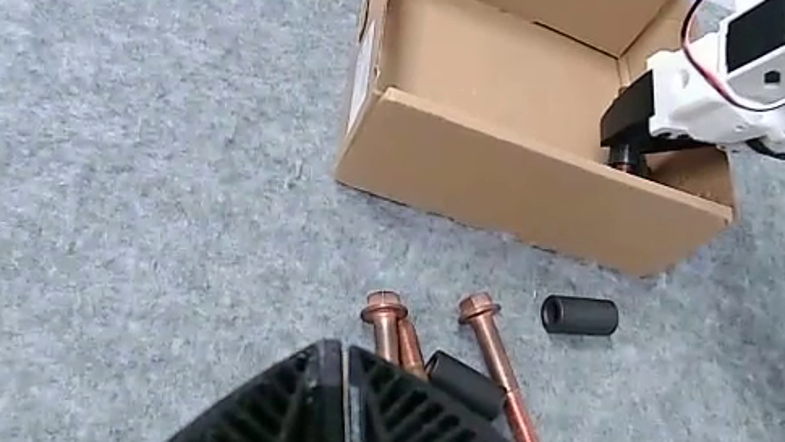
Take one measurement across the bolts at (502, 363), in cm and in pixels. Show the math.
Real span ≈ 6.7 cm
Endpoints: (470, 295), (536, 435)
Apparent span = sqrt((536 - 470)^2 + (435 - 295)^2) = 155 px
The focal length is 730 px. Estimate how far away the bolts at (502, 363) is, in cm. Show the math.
Distance = focal length * real span / apparent span = 730 * 6.7 / 155 = 31.6 cm
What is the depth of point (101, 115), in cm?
35.1
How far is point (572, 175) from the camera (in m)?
0.331
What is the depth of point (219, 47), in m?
0.393
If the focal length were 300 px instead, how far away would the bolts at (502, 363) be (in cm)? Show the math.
Distance = focal length * real span / apparent span = 300 * 6.7 / 155 = 13.0 cm
